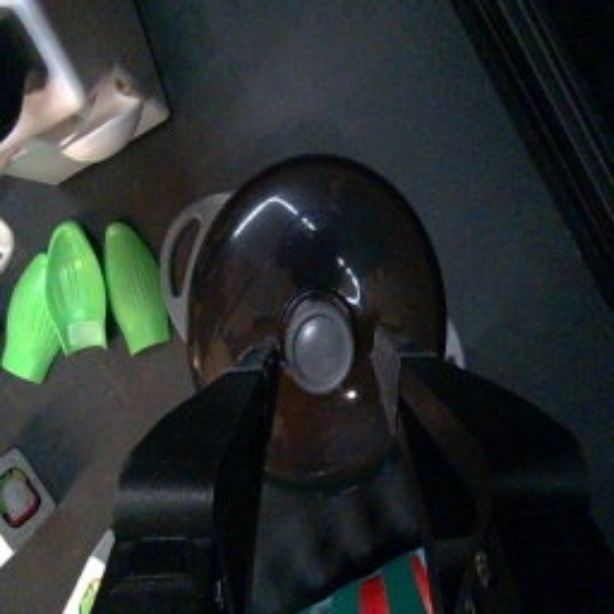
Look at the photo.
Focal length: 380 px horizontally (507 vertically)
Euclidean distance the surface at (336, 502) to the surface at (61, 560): 18 cm
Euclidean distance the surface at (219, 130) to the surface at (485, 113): 16 cm
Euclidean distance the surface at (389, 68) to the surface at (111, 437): 24 cm
